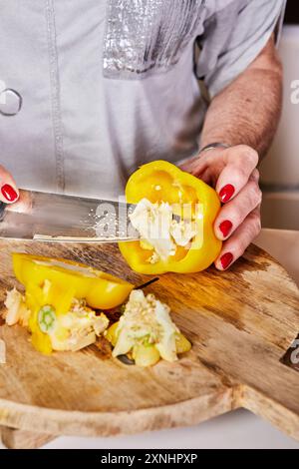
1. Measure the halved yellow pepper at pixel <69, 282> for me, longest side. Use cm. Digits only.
9.0
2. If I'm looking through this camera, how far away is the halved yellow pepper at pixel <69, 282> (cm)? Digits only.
81.4
